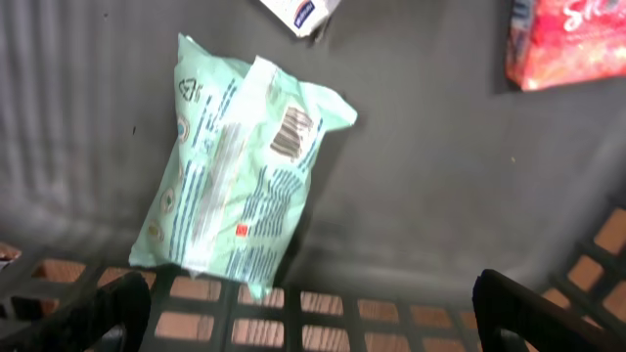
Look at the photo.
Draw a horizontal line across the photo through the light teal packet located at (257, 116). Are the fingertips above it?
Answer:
no
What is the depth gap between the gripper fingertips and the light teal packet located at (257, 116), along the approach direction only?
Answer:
approximately 5.8cm
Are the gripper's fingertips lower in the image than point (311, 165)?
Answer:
yes
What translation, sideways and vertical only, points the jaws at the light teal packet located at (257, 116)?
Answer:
left: 2.2cm and up: 3.7cm
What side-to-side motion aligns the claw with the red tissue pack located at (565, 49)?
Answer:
right: 11.7cm
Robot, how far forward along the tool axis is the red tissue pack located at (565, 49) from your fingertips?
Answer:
approximately 8.6cm
